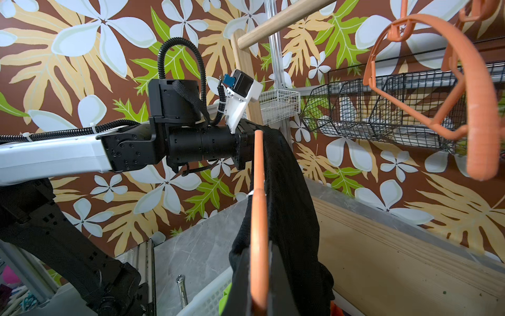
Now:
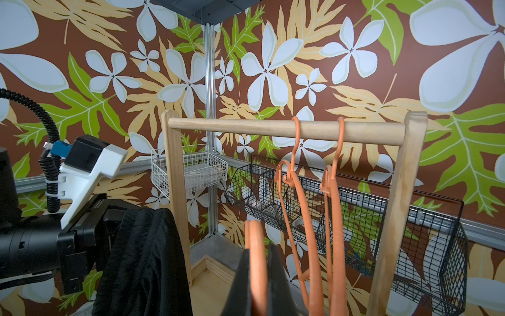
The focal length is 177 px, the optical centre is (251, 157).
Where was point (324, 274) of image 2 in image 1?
[439, 197]
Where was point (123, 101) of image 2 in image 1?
[196, 46]
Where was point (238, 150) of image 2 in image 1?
[310, 76]
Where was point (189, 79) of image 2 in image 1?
[249, 9]
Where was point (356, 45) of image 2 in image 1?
out of view
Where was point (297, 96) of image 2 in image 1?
out of view
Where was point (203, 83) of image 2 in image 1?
[263, 11]
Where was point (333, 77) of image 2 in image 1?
out of view
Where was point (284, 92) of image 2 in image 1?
out of view
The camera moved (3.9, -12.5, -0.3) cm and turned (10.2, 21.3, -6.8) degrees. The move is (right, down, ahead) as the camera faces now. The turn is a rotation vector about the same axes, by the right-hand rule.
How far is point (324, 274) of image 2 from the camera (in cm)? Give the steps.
Same point in image 1: (439, 197)
Lens distortion: small, but non-square pixels can throw off triangulation
Estimated depth ≈ 60.0 cm
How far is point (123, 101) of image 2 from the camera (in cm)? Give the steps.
Same point in image 1: (196, 46)
Lens distortion: small, but non-square pixels can throw off triangulation
Estimated depth ≈ 59.4 cm
